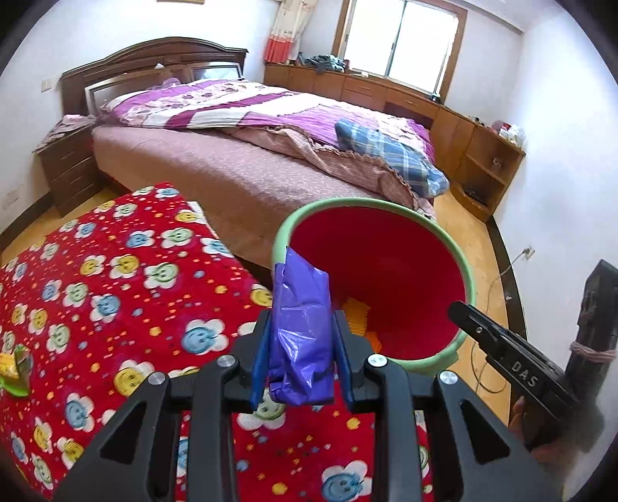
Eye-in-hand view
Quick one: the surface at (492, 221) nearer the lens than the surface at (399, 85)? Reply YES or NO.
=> YES
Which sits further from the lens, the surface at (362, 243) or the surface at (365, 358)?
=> The surface at (362, 243)
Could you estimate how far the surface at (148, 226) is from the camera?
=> 25.2 centimeters
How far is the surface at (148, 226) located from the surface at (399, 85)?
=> 318.9 centimeters
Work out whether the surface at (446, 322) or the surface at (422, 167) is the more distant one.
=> The surface at (422, 167)
